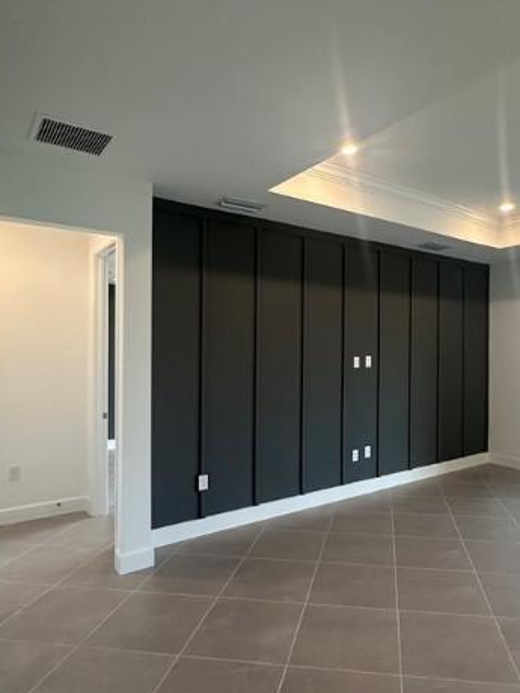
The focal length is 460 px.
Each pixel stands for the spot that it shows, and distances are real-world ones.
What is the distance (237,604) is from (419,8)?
301 centimetres

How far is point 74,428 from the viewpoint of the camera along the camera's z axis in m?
4.60

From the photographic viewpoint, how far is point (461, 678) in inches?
77.1

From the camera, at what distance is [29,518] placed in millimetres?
4404

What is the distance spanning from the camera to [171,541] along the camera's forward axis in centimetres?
373

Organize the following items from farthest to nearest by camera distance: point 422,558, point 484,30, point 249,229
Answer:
point 249,229, point 422,558, point 484,30

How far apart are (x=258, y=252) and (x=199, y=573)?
8.51ft

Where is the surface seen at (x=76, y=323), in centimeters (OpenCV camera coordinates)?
(-166, -21, 463)

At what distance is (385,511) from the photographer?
4.23m

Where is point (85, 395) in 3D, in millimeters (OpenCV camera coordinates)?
(-1596, 469, 4655)

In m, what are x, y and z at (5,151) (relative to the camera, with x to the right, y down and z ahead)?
(-1.43, -1.12, 2.94)

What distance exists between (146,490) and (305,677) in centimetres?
170

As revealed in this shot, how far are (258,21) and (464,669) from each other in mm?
2829

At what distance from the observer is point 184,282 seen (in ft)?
12.6

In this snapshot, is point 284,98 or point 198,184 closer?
point 284,98

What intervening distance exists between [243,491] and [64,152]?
2.84 meters

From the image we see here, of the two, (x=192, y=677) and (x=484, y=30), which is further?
(x=192, y=677)

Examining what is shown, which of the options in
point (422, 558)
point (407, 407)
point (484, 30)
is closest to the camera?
point (484, 30)

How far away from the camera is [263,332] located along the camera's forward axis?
421 centimetres

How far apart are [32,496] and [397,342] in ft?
12.7

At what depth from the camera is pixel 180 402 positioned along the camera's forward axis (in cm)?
378

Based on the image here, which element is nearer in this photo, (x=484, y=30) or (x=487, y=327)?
(x=484, y=30)

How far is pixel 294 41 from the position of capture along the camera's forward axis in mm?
1734
